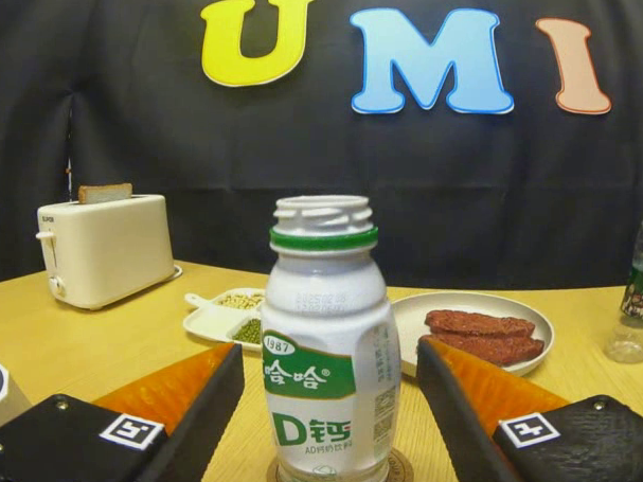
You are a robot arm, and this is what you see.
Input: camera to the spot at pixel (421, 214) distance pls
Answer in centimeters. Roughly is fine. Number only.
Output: 71
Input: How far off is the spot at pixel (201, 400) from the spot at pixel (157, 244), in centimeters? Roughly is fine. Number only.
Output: 55
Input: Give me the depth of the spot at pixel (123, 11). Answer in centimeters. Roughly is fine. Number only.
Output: 78
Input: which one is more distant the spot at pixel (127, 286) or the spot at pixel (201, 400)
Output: spot at pixel (127, 286)
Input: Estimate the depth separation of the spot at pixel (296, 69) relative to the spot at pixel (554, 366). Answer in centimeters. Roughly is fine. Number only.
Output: 43
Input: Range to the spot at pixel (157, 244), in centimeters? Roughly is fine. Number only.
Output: 58
